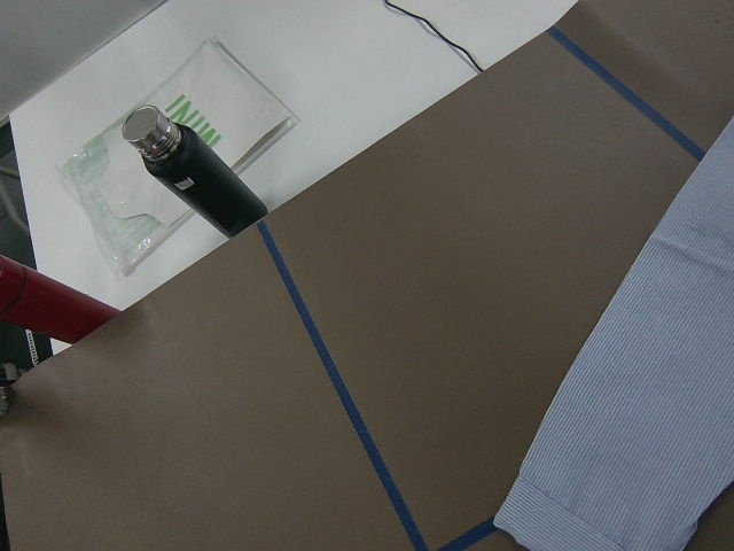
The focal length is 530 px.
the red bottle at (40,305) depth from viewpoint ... 59.2 centimeters
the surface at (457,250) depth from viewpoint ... 53.5 centimeters
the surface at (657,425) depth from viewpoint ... 42.1 centimeters
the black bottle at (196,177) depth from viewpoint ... 61.4 centimeters
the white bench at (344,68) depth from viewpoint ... 83.1 centimeters
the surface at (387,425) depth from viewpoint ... 48.9 centimeters
